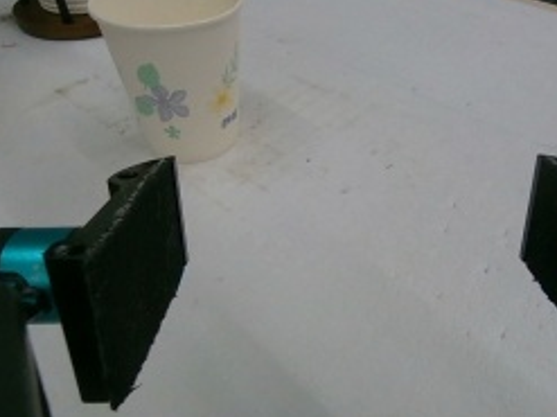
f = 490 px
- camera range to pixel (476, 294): 20 centimeters.
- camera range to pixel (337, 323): 19 centimeters.
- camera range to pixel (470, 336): 19 centimeters.
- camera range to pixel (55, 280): 7 centimeters.
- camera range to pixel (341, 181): 26 centimeters.
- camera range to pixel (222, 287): 21 centimeters.
